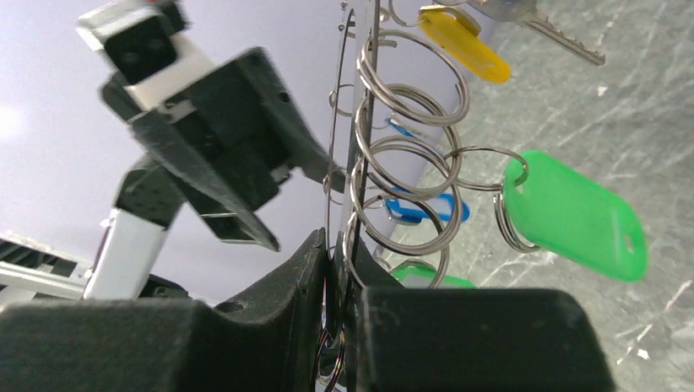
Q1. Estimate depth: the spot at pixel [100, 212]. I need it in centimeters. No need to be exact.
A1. 80

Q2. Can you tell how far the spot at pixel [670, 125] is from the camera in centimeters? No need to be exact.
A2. 30

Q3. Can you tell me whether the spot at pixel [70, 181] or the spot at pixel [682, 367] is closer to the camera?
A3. spot at pixel [682, 367]

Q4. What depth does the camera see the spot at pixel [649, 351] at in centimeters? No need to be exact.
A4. 26

